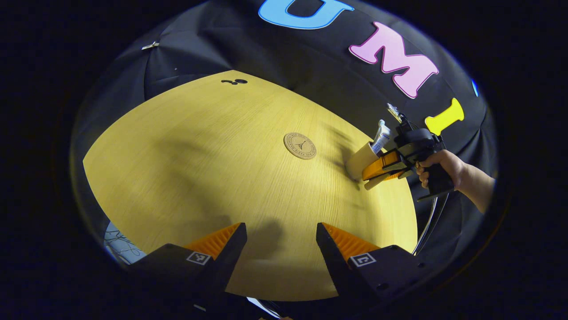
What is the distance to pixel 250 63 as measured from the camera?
0.449 metres

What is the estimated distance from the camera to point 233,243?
10.0 cm

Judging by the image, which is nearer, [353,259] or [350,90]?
[353,259]

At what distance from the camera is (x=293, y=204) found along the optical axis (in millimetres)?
231

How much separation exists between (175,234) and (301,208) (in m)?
0.204

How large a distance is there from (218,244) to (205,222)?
0.079 metres

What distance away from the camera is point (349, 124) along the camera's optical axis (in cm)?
58.1

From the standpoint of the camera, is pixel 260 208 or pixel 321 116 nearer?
pixel 260 208

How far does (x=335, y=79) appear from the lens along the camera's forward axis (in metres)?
0.433

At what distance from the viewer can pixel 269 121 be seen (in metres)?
0.347

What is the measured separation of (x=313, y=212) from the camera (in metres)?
0.237

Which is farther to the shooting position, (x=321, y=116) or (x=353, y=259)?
(x=321, y=116)

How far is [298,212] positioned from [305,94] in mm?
538

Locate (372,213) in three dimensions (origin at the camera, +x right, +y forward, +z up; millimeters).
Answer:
(228, 291, -144)

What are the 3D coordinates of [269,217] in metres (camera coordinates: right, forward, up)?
(-0.021, 0.199, -0.091)

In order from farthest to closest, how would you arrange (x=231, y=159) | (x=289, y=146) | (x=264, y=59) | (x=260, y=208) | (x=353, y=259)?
(x=264, y=59) → (x=289, y=146) → (x=231, y=159) → (x=260, y=208) → (x=353, y=259)

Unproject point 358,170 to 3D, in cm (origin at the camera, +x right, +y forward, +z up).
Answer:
(19.2, 32.9, -1.8)

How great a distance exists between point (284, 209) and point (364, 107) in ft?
1.845

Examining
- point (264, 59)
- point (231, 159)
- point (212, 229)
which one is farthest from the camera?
point (264, 59)

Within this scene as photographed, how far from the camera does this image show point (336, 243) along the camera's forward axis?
3.88 inches

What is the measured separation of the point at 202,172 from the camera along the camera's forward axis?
0.645 ft

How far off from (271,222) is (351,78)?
58.1 cm

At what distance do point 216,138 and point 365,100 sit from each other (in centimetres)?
56.5
